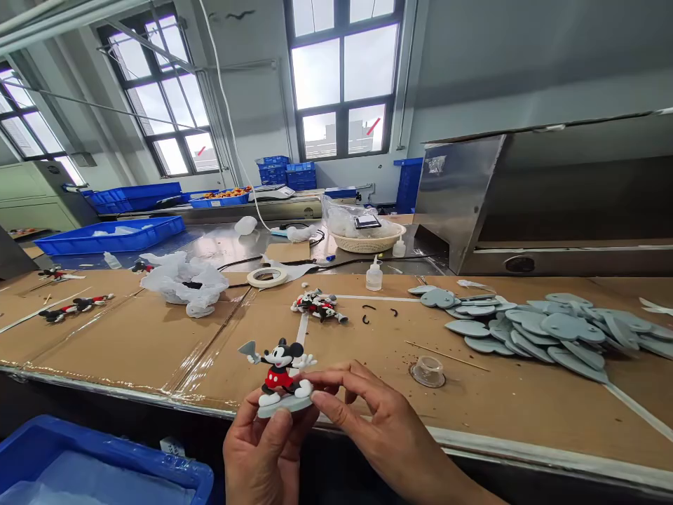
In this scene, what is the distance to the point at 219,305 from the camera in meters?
0.47

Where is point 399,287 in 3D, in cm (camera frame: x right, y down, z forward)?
(14.2, 11.2, 57.6)

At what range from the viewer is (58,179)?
107.1 centimetres

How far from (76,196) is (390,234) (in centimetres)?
218.1

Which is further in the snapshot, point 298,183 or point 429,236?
point 298,183

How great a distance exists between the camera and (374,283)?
21.69 inches

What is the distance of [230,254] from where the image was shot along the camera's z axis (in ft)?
2.61

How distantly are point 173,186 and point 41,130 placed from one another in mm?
3089

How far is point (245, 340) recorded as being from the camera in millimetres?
386

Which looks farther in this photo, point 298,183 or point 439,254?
point 298,183

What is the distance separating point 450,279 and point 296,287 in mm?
380

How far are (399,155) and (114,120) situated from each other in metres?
3.96

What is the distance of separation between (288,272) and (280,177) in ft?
8.43

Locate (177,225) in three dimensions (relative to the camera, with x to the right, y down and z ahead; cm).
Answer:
(-90.9, -21.3, 108.7)

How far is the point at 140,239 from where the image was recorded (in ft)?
2.71

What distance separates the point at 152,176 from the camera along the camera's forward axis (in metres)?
3.10

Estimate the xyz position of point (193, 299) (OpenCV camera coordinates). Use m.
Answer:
(-0.305, 0.136, 0.413)

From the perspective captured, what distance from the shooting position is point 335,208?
2.677 feet

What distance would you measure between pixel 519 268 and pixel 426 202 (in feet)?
1.18

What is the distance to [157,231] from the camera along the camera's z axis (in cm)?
93.8
